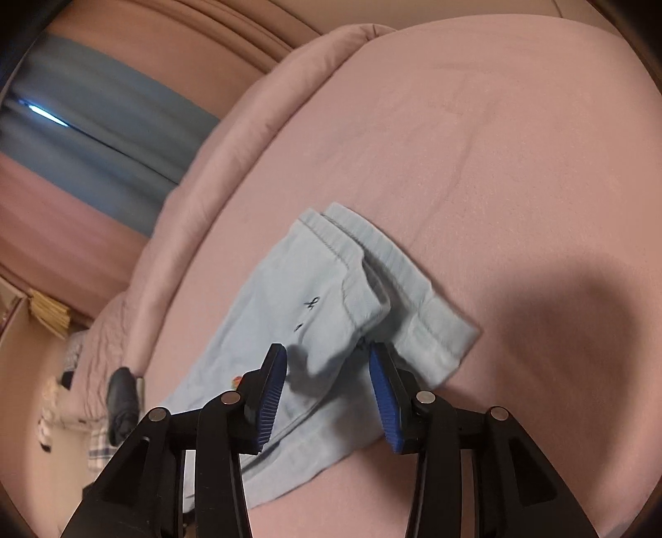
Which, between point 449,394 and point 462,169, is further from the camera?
point 462,169

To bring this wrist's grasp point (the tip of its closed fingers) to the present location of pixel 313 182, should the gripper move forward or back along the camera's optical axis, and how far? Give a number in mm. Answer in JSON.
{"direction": "forward", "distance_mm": 79}

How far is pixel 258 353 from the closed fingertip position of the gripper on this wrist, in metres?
0.063

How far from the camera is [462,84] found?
0.419 feet

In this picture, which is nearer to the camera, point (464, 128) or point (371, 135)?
point (464, 128)

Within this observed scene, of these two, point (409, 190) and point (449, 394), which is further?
point (409, 190)

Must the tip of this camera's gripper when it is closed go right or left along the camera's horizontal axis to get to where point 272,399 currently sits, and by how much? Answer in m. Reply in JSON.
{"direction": "left", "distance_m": 0.023}

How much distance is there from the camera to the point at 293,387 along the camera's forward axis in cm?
12.9

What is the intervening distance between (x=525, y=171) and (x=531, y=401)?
0.102m

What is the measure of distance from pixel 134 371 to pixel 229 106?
38.51 inches

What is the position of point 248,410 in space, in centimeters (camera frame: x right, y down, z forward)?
(-2.6, 4.1, 7.1)

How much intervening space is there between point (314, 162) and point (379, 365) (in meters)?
0.194

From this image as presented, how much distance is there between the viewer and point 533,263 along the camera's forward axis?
8.0cm

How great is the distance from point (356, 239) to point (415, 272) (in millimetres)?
44

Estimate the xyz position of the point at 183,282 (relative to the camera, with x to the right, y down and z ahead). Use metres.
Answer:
(-0.288, 0.003, 0.439)

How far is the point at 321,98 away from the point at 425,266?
0.316 meters

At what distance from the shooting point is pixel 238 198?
0.362 metres

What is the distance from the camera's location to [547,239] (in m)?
0.077

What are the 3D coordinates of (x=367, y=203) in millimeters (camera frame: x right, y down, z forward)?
(22, -48, 152)

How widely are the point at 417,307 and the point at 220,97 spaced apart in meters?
1.087

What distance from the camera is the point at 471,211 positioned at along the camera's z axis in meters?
0.105

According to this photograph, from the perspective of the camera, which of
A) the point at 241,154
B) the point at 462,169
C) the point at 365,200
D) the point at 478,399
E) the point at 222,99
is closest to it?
the point at 478,399

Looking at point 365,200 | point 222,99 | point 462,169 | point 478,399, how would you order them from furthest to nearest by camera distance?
point 222,99, point 365,200, point 462,169, point 478,399

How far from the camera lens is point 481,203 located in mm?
102

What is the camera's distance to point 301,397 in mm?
125

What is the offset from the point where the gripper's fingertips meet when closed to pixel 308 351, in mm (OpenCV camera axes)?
(-13, 0, 1)

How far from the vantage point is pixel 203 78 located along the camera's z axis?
0.668 metres
